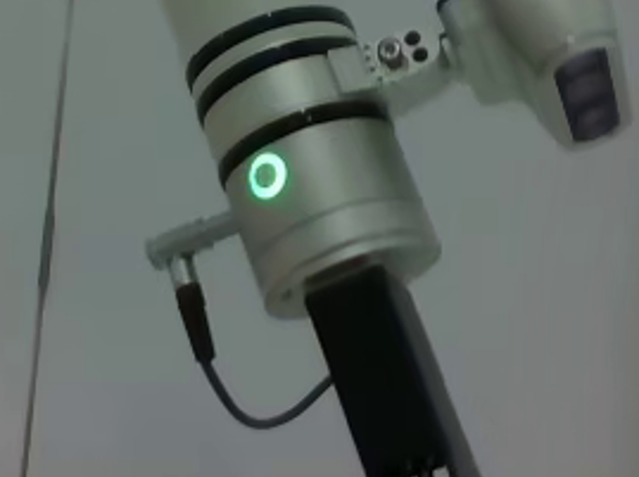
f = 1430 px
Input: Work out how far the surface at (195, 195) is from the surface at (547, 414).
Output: The 3D distance between the surface at (195, 195) and the surface at (547, 414) comes to 25.0 centimeters.
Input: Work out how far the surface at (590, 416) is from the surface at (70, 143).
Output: The 3D distance between the surface at (590, 416) and the surface at (70, 143) comes to 35.1 centimeters.
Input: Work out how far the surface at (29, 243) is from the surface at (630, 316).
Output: The 3D distance between the surface at (29, 243) and the surface at (630, 316) comes to 36.1 centimeters.
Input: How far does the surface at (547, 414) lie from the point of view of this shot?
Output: The scene depth at the surface at (547, 414) is 87.3 centimeters.
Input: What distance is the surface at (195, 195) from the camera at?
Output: The z-distance from the camera to the surface at (195, 195) is 79.3 centimeters.
